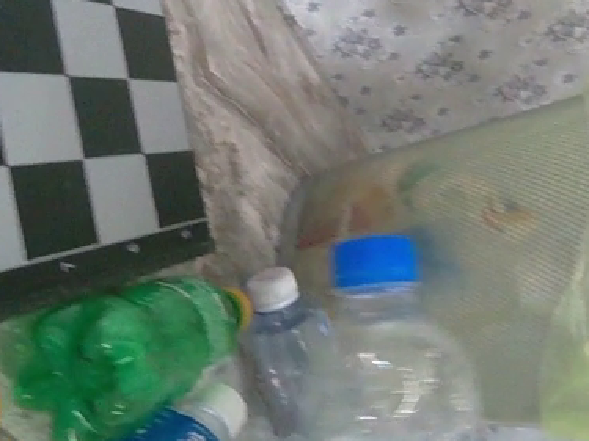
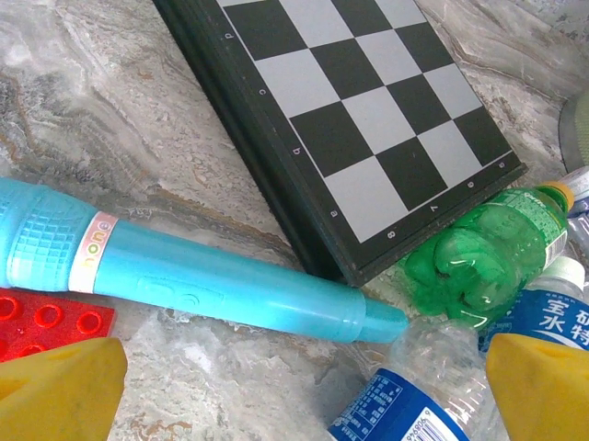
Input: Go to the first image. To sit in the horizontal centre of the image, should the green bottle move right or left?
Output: right
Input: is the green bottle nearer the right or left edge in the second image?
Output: right
